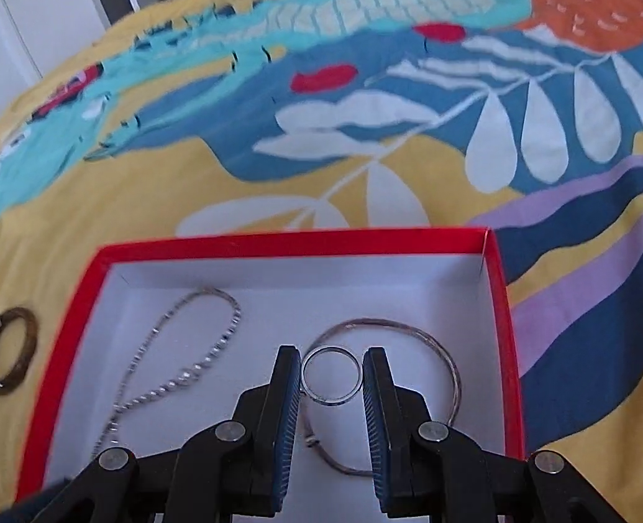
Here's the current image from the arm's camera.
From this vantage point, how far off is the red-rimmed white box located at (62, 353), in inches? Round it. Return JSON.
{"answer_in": 6}
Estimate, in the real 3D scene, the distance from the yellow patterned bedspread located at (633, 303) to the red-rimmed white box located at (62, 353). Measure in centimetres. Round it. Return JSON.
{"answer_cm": 28}
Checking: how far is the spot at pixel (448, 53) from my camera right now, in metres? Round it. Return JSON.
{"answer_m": 0.30}
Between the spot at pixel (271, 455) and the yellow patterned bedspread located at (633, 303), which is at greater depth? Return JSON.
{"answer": "yellow patterned bedspread located at (633, 303)"}
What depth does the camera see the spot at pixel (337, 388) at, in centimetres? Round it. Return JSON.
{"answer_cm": 16}
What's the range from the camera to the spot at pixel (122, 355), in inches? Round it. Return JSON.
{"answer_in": 8}
